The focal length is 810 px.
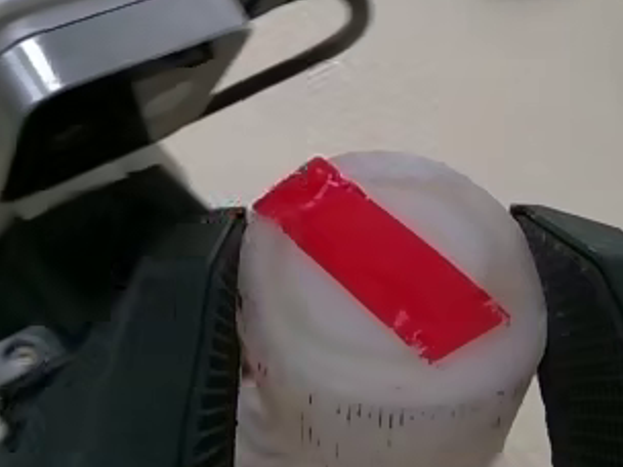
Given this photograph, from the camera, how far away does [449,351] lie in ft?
0.284

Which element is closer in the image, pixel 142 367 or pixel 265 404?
pixel 142 367

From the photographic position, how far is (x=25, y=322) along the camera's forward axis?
162 millimetres

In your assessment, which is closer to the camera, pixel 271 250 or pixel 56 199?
pixel 271 250

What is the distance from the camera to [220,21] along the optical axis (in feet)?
0.426

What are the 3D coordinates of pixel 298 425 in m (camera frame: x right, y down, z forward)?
(-0.001, 0.021, 0.092)

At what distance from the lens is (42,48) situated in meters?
0.114

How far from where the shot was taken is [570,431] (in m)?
0.084

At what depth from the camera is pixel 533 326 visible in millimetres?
89

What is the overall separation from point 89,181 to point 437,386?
4.13 inches

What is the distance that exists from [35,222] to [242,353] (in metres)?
0.091

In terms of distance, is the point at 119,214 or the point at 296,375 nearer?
the point at 296,375

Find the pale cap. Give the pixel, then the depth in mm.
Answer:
(380, 310), 89 mm

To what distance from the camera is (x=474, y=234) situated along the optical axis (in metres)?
0.095

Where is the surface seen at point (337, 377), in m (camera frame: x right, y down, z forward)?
(0.003, 0.015, 0.087)

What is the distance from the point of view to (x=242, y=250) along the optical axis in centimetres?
9.5

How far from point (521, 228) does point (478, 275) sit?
0.011 meters

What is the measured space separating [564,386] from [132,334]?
45mm
